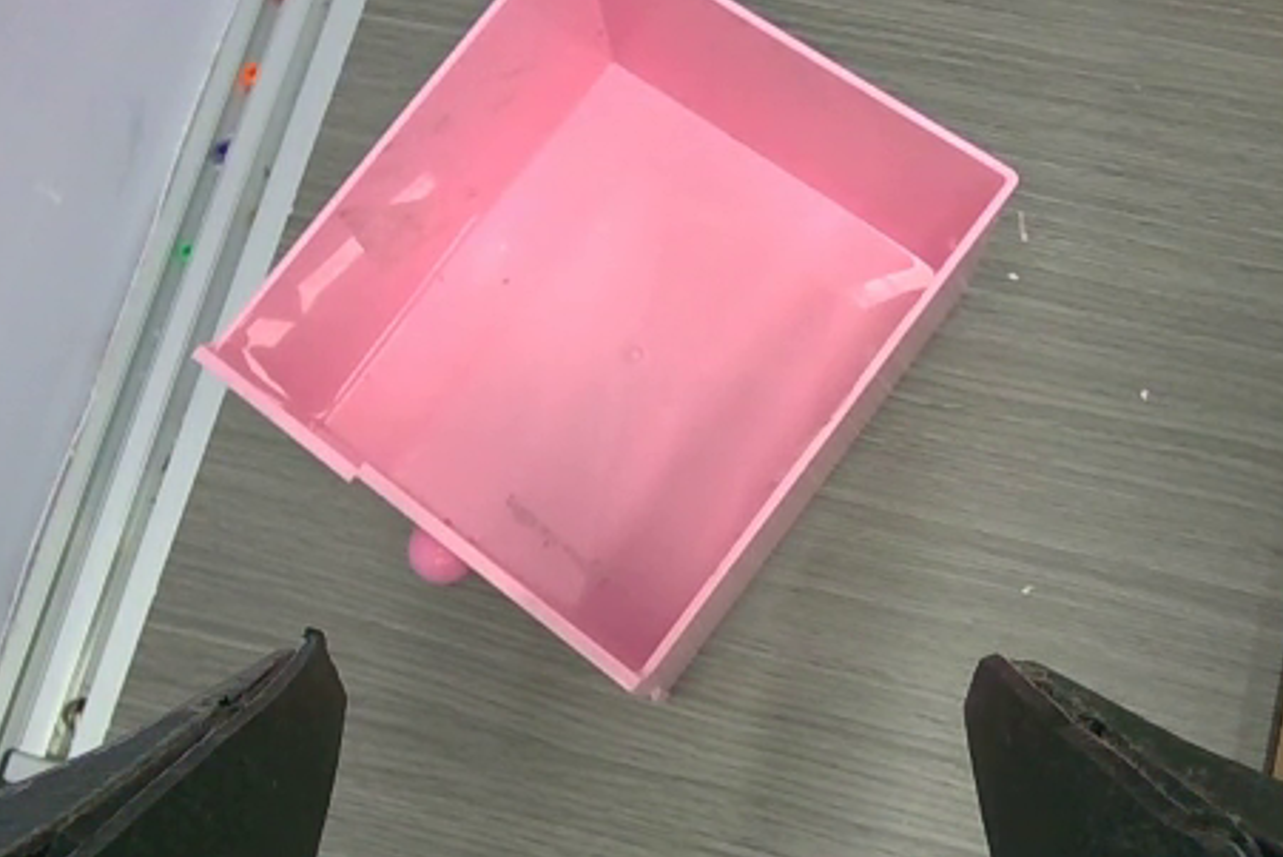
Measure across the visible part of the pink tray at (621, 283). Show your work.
True span ≈ 17.8 cm
Edges: (413, 549), (789, 41)
Span in pixels = √((789 − 413)² + (549 − 41)²) = 632 px
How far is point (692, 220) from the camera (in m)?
0.36
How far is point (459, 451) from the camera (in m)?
0.36
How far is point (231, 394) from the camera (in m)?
0.37
